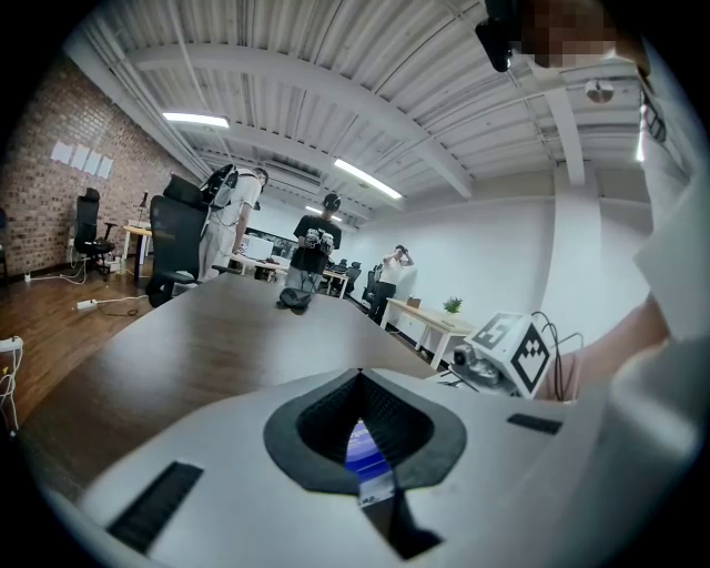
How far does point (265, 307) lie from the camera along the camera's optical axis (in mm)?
567

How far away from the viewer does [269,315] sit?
1.686 feet

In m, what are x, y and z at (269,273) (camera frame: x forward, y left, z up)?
(3.919, 2.192, 0.288)

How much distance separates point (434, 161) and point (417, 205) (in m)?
1.48

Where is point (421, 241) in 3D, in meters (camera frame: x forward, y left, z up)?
(3.021, -1.235, 0.835)

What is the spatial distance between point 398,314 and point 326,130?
348.8 cm

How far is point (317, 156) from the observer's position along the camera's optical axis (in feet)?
8.65

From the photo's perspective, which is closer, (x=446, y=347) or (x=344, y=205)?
(x=446, y=347)

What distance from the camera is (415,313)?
5.544ft

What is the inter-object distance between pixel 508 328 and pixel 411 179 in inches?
136.16

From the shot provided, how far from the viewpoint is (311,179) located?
133.26 inches

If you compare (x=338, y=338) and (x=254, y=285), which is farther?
(x=254, y=285)

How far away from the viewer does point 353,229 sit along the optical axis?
16.862 ft

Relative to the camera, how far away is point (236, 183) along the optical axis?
1139 mm

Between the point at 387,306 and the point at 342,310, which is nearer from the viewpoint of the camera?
the point at 342,310

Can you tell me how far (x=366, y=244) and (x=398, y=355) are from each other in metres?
4.47

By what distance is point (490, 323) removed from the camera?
177 millimetres

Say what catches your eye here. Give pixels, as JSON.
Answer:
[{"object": "wet wipes pack", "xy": [363, 446]}]
